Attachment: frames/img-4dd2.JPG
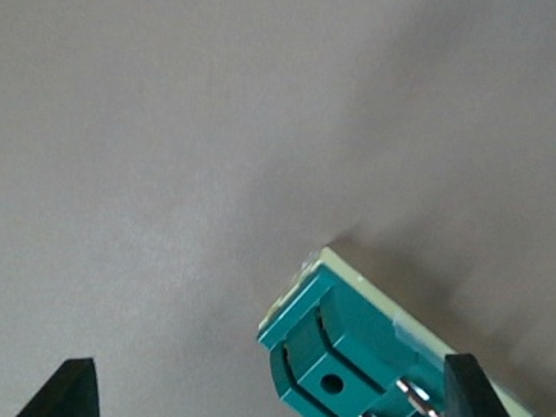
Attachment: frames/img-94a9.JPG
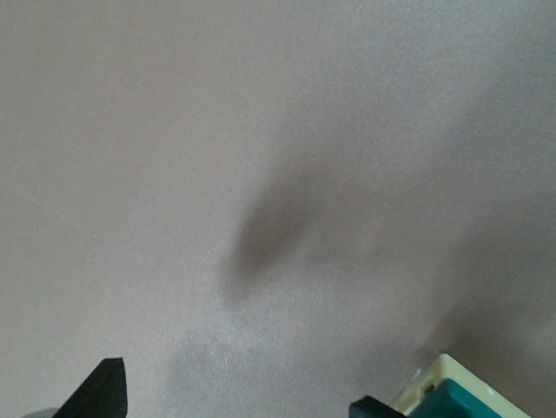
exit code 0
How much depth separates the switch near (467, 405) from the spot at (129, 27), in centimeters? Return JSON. {"value_cm": 3.5}
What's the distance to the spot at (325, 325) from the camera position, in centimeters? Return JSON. {"value_cm": 17.0}
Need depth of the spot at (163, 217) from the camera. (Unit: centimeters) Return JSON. {"value_cm": 18.4}
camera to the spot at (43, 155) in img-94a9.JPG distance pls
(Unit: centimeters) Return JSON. {"value_cm": 19.8}
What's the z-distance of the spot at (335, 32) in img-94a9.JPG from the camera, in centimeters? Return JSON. {"value_cm": 14.7}
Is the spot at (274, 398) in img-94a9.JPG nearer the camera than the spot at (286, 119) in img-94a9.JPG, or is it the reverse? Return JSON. {"value": "spot at (286, 119) in img-94a9.JPG"}
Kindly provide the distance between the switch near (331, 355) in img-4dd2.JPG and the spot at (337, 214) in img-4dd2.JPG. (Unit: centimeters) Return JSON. {"value_cm": 6.0}
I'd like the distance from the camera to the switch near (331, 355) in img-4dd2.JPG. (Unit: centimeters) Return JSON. {"value_cm": 22.0}
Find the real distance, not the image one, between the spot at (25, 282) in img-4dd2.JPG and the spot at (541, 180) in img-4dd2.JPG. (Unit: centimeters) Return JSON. {"value_cm": 24.3}
